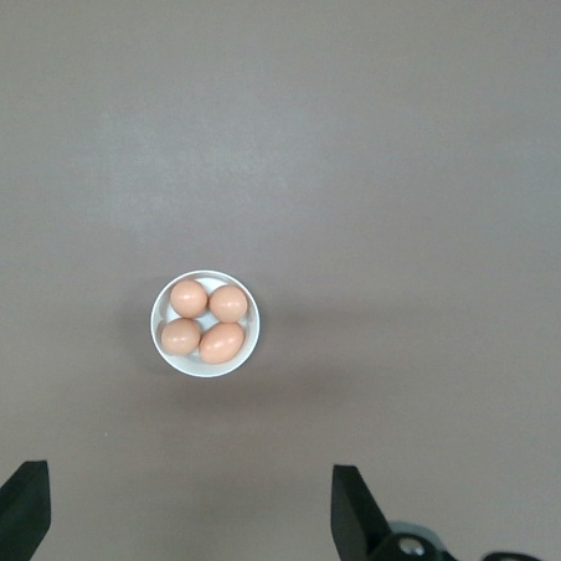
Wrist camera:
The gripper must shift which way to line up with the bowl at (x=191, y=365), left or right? left
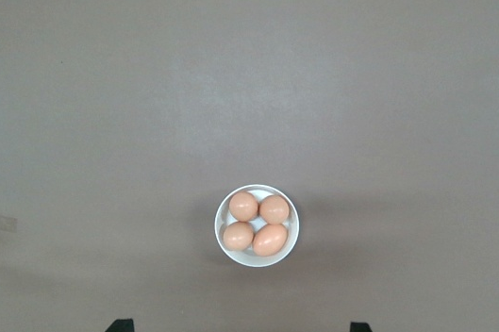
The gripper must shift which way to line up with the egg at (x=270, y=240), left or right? right
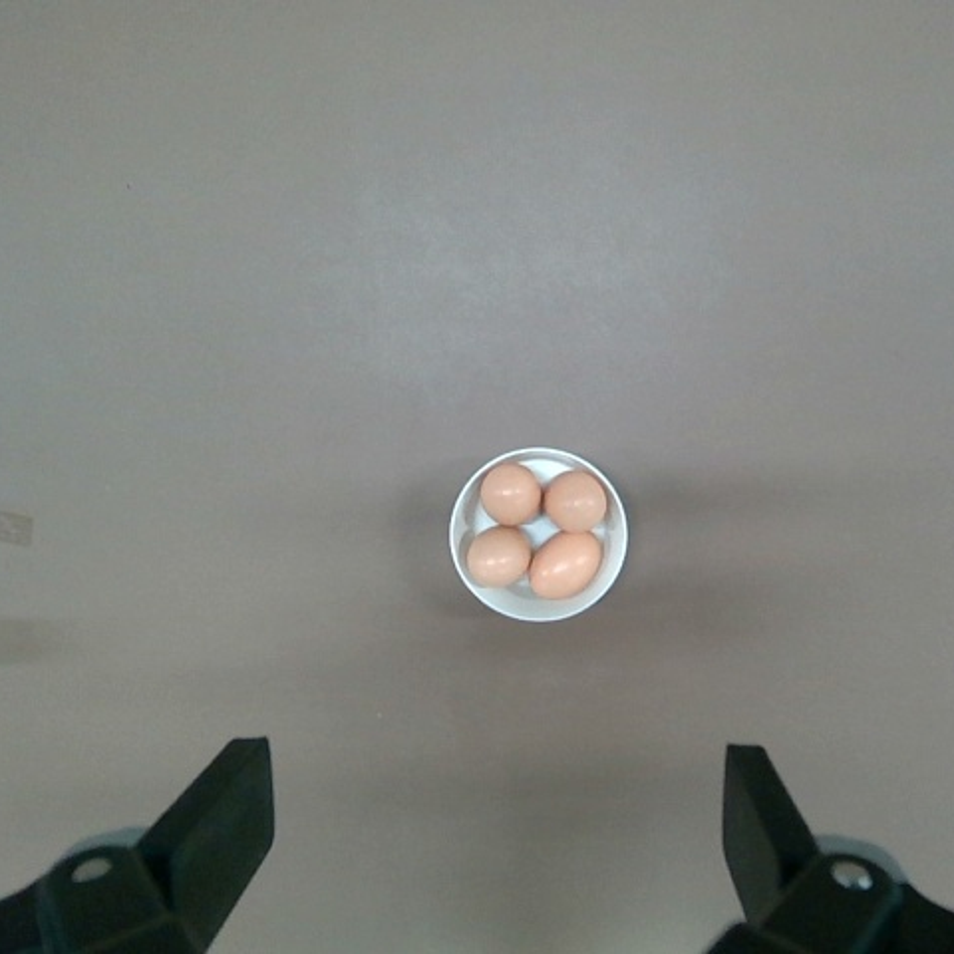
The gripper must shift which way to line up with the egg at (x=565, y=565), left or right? right
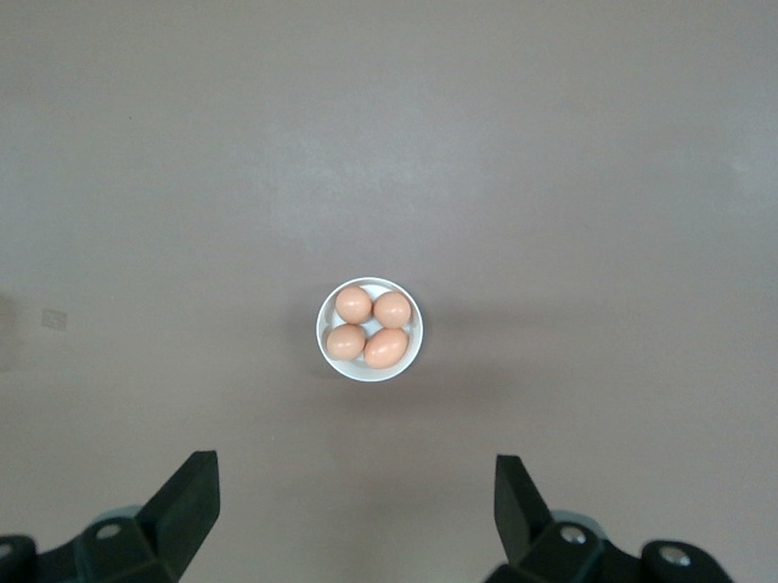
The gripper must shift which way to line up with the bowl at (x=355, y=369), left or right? left
